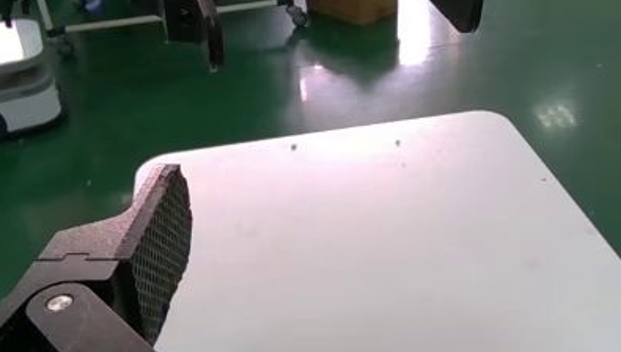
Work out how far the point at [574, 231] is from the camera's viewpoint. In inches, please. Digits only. 35.0
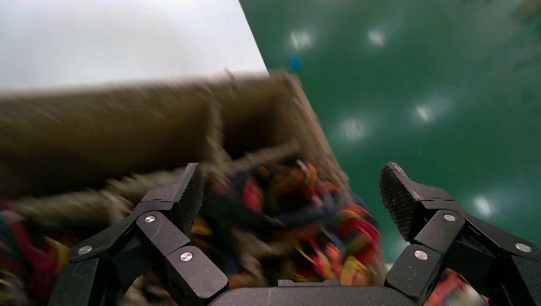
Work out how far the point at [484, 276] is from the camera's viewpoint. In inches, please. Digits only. 3.7
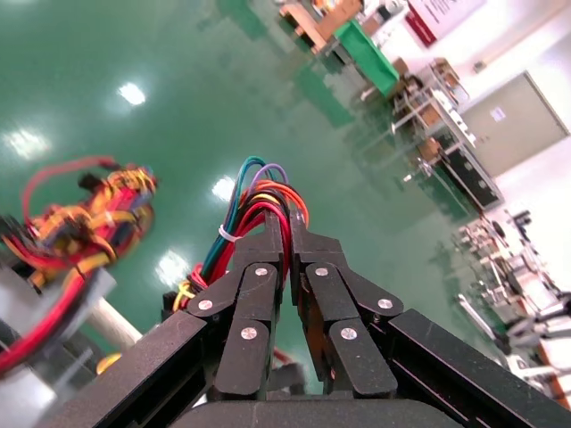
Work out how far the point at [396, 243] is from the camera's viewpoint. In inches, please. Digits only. 155.3
